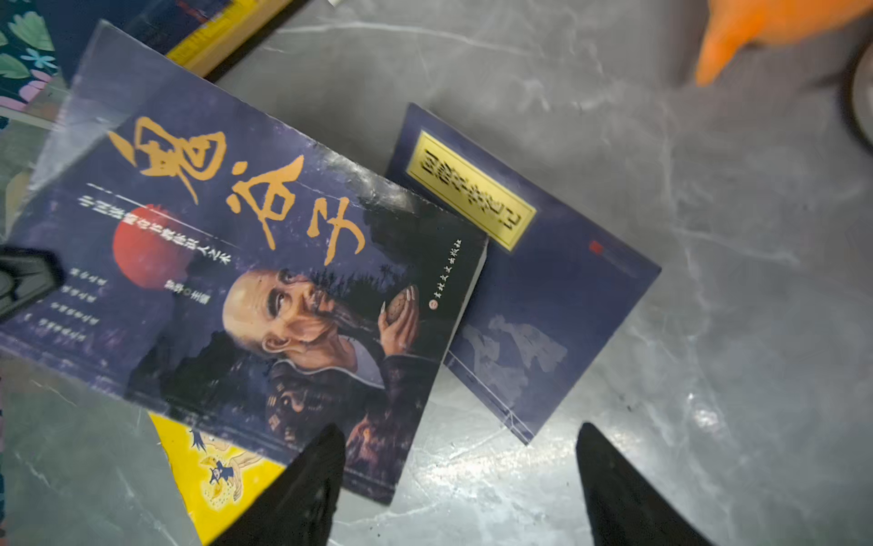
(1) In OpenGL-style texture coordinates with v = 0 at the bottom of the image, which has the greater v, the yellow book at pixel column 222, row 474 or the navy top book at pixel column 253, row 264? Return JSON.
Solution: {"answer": "the navy top book"}
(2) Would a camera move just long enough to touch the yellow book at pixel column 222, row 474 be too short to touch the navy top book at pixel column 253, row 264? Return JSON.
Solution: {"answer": "no"}
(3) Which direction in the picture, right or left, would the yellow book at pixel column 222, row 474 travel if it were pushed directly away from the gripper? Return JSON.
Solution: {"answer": "left"}
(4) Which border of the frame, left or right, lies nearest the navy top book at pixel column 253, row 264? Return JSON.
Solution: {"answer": "left"}
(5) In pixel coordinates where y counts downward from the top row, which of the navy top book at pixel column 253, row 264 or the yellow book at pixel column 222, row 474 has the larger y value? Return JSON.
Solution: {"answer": "the yellow book"}
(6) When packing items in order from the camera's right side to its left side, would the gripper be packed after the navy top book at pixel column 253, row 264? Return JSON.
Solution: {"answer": "no"}
